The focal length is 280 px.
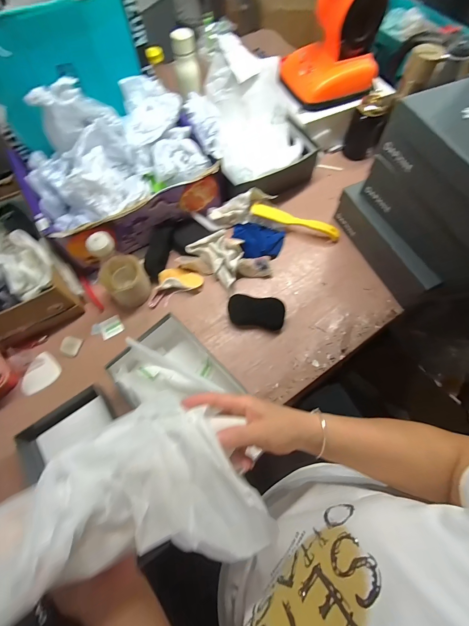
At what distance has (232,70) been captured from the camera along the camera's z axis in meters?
0.709

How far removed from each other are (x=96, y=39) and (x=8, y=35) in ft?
0.498

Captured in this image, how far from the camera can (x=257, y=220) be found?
0.708 meters

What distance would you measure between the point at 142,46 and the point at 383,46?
749mm

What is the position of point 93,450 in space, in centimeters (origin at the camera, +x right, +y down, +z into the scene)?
(-13.0, 12.6, 25.3)

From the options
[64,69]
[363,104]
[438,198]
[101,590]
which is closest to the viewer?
[101,590]

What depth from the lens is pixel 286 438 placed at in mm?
321

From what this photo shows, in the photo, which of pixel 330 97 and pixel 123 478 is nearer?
pixel 123 478

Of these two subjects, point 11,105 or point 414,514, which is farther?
point 11,105

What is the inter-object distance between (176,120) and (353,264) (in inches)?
21.79

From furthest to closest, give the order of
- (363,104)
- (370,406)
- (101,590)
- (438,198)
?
(370,406) → (363,104) → (438,198) → (101,590)

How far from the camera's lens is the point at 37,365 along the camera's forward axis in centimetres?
57.5

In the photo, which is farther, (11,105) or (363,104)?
(363,104)

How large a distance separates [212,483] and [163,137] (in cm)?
70.6

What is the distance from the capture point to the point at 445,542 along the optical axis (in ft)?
0.650

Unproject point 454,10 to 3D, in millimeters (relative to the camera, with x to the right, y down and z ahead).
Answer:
(697, -960, 875)

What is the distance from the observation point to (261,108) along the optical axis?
76.9cm

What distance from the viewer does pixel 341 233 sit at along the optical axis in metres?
0.706

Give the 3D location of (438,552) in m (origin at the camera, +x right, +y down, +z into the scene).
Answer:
(0.144, 0.169, 0.194)

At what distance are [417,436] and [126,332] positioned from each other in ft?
1.820

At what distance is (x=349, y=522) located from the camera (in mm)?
256

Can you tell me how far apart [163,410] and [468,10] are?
1.408m

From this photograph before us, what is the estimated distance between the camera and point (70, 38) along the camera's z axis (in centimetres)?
54.2
